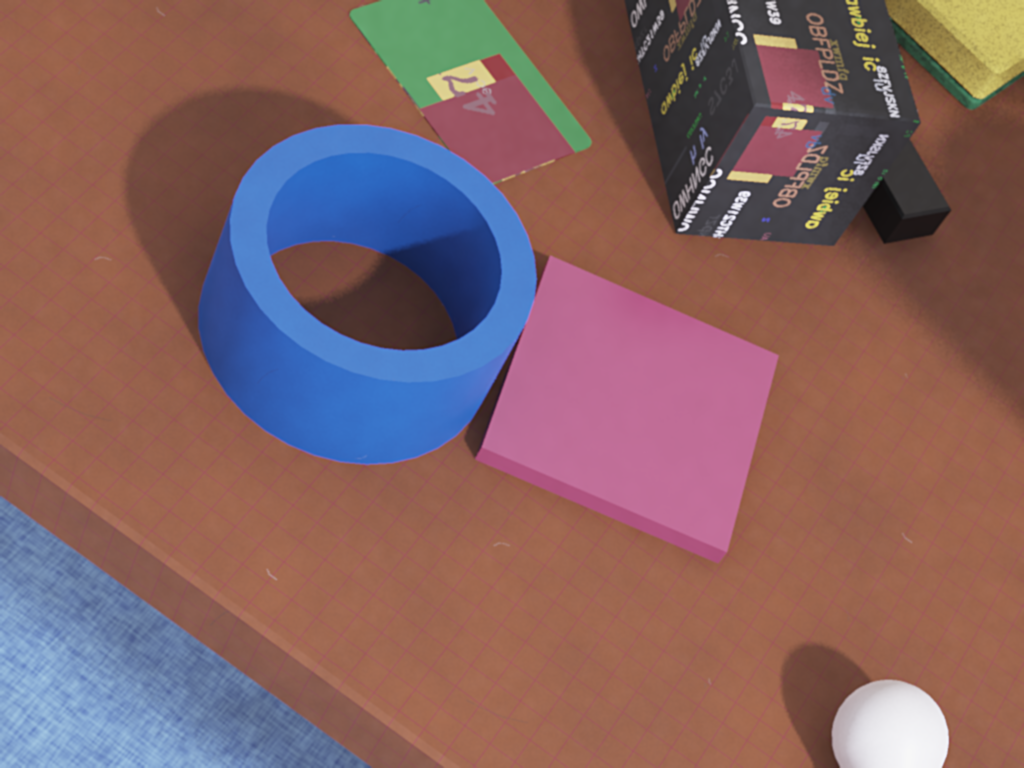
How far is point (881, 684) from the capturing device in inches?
28.50

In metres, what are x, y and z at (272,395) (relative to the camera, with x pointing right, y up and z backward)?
(-0.074, -0.004, -0.725)

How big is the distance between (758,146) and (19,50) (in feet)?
0.827

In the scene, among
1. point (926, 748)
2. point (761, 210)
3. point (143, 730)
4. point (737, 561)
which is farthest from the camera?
point (143, 730)

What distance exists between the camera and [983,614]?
0.788m

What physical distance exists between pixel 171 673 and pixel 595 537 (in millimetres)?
743

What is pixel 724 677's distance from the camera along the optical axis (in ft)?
2.435

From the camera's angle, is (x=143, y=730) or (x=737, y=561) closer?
(x=737, y=561)

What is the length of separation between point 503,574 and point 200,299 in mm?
132

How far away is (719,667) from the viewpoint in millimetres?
744

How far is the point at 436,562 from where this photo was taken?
0.732 metres

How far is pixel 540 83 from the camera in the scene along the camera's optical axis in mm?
859

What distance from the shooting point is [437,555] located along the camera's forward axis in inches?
28.90

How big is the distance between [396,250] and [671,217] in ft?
0.364

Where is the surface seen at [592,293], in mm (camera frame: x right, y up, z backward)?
(27, 31, -802)

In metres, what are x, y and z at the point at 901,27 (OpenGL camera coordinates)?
(0.154, 0.141, -0.929)

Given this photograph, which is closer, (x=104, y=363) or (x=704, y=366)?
(x=104, y=363)

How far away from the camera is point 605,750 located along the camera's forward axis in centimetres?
71.4

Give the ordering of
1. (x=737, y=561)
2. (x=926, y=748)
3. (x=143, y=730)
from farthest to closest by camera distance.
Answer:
1. (x=143, y=730)
2. (x=737, y=561)
3. (x=926, y=748)

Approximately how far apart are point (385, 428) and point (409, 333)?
59 millimetres

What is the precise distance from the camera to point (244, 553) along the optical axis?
71.3cm

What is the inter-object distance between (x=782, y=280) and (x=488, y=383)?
149 mm
